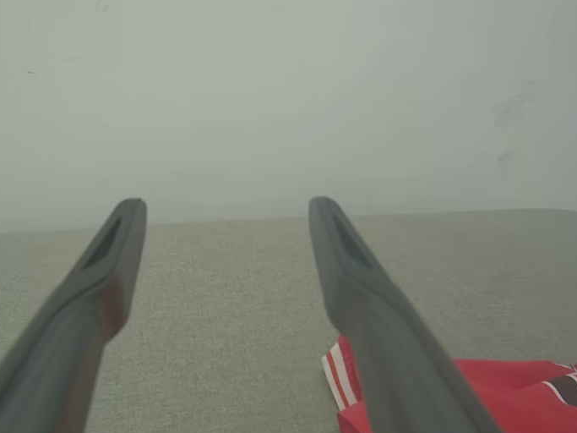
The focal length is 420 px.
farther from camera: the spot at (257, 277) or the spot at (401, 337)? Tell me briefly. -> That would be the spot at (257, 277).
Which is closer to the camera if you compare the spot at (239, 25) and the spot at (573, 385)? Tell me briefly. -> The spot at (573, 385), by the look of it.
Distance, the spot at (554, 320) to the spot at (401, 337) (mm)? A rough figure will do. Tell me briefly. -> approx 395 millimeters
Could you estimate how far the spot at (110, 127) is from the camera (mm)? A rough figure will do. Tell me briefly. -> Depth: 607 millimeters.
